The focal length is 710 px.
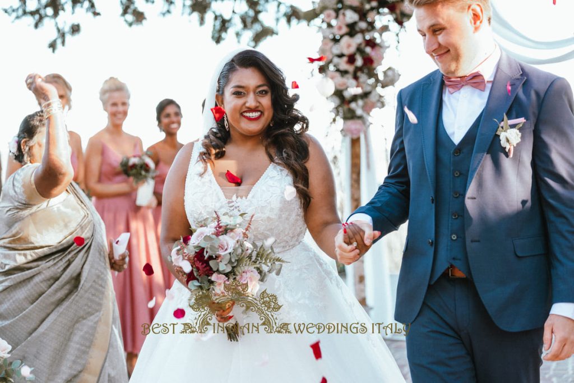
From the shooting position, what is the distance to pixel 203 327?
3365 mm

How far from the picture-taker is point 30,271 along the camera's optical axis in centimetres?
456

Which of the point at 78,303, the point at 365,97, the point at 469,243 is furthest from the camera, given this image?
the point at 365,97

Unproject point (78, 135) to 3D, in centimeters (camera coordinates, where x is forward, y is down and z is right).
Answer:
(664, -52, -194)

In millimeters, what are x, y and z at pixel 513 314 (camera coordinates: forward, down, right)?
(2529, 436, 805)

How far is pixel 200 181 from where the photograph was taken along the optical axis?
3.60 m

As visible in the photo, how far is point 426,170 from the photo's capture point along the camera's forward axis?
268cm

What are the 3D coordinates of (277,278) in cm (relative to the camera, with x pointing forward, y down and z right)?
(354, 43, -5)

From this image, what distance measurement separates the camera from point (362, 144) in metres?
7.02

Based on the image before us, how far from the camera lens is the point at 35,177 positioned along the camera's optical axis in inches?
173

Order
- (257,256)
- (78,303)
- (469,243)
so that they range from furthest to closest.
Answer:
(78,303) → (257,256) → (469,243)

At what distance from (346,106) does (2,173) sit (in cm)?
432

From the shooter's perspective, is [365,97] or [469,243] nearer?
[469,243]

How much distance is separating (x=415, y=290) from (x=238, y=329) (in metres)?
1.00

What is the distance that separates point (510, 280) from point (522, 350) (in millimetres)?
258

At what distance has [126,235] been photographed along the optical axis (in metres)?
4.66

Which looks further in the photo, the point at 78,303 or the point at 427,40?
the point at 78,303

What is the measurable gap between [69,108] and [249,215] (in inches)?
128

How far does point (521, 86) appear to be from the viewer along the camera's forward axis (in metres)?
2.62

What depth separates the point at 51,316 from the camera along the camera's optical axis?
455cm

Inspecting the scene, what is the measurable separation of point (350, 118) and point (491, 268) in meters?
4.18

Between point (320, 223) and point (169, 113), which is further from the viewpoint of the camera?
point (169, 113)

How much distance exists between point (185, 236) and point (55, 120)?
4.64 ft
